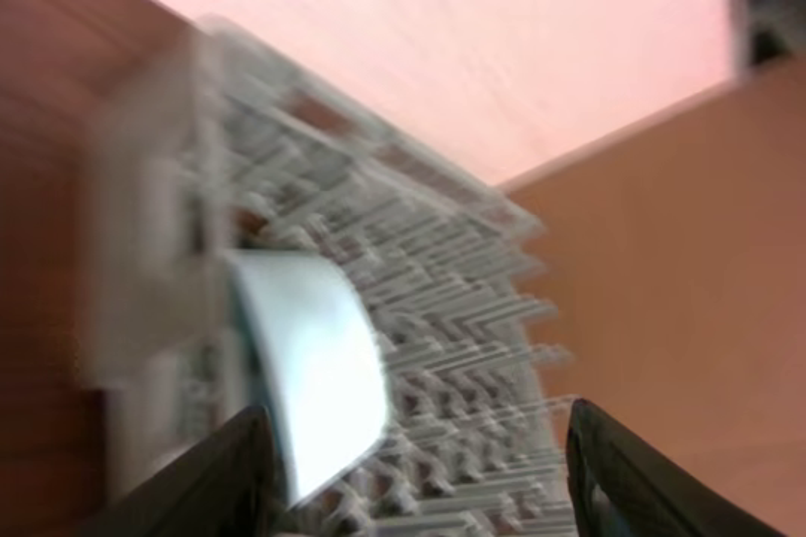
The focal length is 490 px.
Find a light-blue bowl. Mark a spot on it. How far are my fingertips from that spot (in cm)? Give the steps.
Where the fingertips would meet: at (409, 444), depth ≈ 9.5 cm
Light-blue bowl: at (311, 372), depth ≈ 18.8 cm
Ahead = object depth − fingertip depth = 18.8 − 9.5 = 9.3 cm
Right of the fingertips ≈ -3.8 cm
Down from the fingertips ≈ 0.6 cm
Straight-line distance = √(ahead² + right² + down²) = √(9.3² + (-3.8)² + 0.6²) = 10.1 cm
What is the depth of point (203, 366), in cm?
18.8
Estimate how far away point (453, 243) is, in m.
0.498
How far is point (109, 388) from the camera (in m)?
0.219
